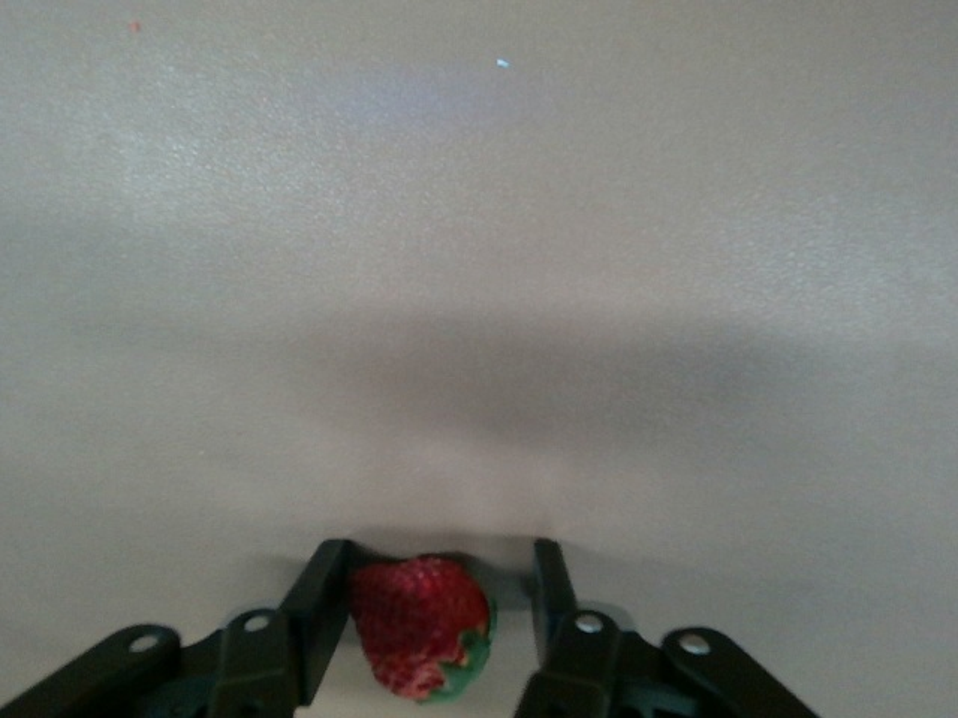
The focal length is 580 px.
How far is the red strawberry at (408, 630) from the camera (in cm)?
14.4
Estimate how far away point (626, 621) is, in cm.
15.8
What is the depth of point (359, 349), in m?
0.145
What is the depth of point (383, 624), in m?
0.138
